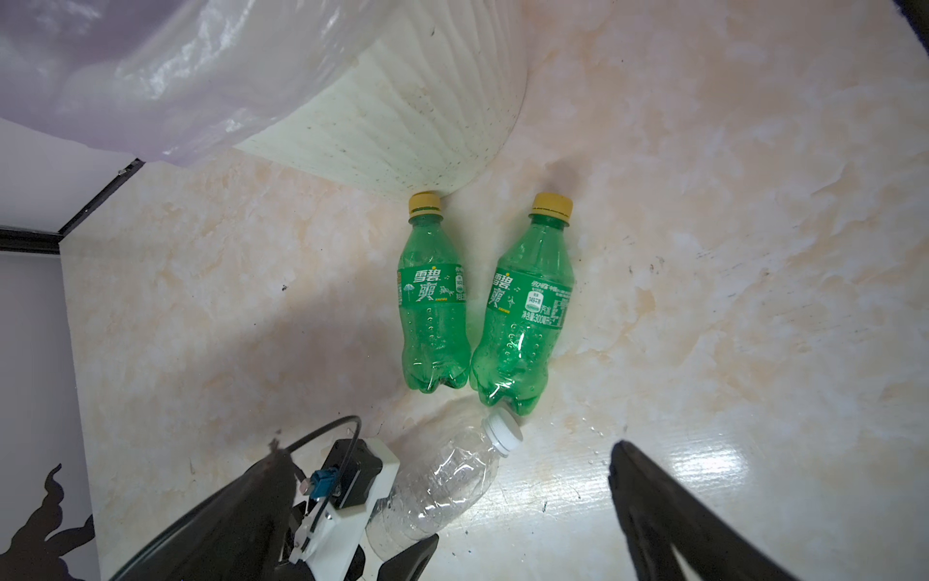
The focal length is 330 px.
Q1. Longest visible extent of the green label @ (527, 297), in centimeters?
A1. 5.7 centimeters

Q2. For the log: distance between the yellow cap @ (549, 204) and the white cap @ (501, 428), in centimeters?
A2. 17.1 centimeters

